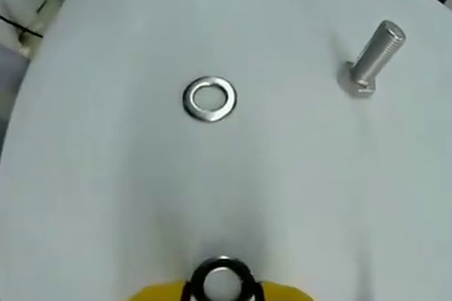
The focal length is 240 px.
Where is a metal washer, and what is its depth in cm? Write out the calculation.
Location: (207, 82)
Opposite edges: (183, 99), (236, 99)
Size in the image = 236 - 183 = 53 px
Real size ≈ 3.5 cm
Distance = focal length * real size / size in the image = 240 * 3.5 / 53 = 15.8 cm
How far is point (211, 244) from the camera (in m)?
0.126
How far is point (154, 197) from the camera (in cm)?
13.3
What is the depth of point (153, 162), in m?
0.138
